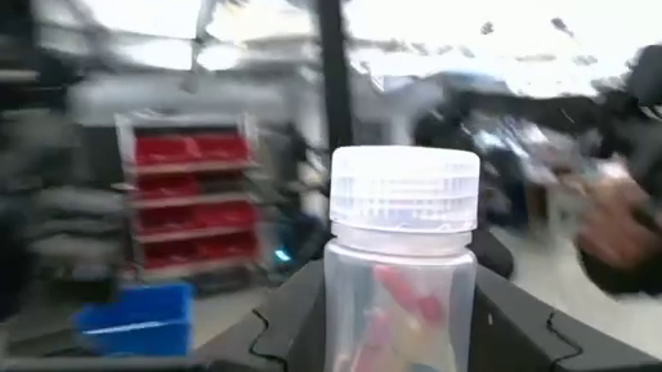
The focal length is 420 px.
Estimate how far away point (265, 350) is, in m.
0.060
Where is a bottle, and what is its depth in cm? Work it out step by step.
Position in the image: (399, 261)
Edge pixels: (326, 289), (473, 295)
Span in the image = sqrt((473 - 326)**2 + (295 - 289)**2) = 147 px
True span ~ 3.1 cm
Depth = focal length * true span / span in the image = 420 * 3.1 / 147 = 8.9 cm
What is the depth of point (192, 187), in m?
3.624
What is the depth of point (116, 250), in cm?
22.3
